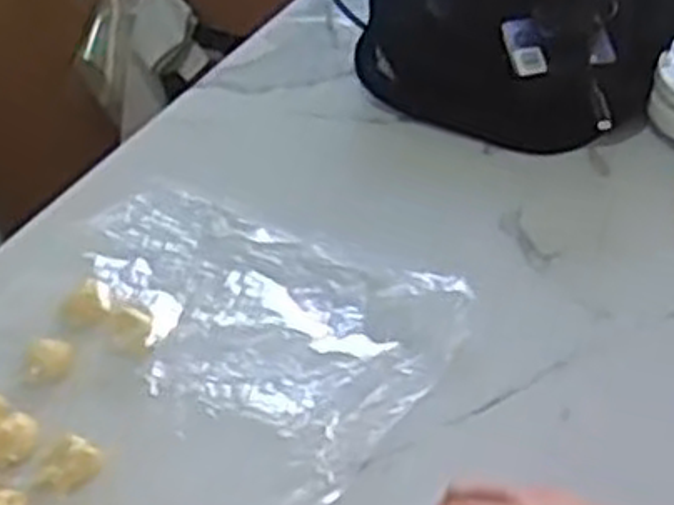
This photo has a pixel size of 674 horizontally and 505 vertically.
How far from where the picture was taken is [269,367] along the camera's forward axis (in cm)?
66.4

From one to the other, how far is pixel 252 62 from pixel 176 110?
8.8 centimetres

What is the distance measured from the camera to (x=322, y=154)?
33.79 inches

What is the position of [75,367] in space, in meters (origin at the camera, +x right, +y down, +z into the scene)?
(-0.159, 0.072, 0.694)

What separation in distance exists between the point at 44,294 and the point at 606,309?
1.230ft

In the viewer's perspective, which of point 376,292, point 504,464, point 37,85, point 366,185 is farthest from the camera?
point 37,85

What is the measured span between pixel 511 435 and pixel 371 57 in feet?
1.23

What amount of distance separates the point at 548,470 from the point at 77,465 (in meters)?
0.27

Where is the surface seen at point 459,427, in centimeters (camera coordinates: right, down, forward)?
(7.3, 10.4, 62.9)

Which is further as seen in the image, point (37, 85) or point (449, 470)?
point (37, 85)

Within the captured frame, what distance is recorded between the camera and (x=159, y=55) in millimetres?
1464

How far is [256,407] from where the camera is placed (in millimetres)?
638

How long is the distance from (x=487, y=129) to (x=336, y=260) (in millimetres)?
169

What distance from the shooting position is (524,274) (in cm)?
71.3

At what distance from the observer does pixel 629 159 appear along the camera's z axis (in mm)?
787

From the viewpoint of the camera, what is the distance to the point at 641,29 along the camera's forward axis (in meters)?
0.83

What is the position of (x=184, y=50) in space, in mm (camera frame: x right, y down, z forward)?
(-198, -267, 1473)

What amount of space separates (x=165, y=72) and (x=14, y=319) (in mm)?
785

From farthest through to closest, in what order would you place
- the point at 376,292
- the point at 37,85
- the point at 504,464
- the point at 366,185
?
the point at 37,85 > the point at 366,185 > the point at 376,292 > the point at 504,464

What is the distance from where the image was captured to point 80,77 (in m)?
1.51

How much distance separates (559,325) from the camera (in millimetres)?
673

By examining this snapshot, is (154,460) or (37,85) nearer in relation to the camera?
(154,460)

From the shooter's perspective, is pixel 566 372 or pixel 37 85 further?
pixel 37 85
